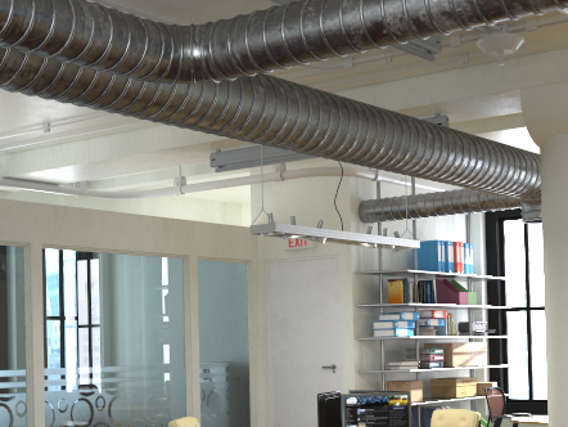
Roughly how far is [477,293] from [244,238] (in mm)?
4399

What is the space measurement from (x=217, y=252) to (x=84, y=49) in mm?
9714

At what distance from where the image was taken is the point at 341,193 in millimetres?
15941

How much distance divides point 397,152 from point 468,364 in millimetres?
7618

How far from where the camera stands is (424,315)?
1637 centimetres

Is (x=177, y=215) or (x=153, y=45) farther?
(x=177, y=215)

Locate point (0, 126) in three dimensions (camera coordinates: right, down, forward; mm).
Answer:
(-3328, -1035, 13237)

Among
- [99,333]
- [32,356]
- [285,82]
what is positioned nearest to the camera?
[285,82]

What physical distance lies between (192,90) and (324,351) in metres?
8.72

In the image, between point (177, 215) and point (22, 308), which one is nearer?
point (22, 308)

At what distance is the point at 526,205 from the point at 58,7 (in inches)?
326

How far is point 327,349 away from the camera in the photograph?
15.9 metres

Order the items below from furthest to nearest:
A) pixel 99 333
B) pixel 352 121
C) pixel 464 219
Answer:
1. pixel 464 219
2. pixel 99 333
3. pixel 352 121

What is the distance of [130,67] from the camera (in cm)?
657

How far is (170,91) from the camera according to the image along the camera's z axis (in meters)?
7.54

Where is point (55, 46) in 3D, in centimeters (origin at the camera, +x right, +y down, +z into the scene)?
(-122, -89, 606)

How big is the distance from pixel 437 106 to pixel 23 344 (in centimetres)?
519

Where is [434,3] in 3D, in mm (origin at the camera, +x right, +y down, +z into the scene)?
(734, -1042, 6007)

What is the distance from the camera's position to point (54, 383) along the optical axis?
1304 cm

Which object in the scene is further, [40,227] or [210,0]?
[40,227]

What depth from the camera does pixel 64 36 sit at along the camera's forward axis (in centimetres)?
605

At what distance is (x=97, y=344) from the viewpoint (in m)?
13.7

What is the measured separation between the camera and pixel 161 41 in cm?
668
